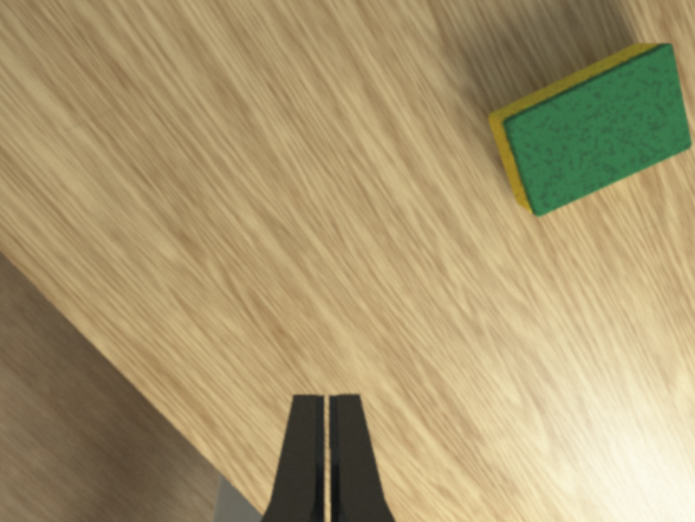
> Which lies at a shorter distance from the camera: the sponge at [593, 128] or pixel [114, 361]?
The sponge at [593, 128].
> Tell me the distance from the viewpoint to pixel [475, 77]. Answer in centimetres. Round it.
30 cm.
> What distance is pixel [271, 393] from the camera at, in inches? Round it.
14 in.
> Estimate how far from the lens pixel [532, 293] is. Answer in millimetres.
350 mm.
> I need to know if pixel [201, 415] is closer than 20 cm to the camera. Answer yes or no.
No.
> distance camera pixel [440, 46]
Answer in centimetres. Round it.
30 cm.
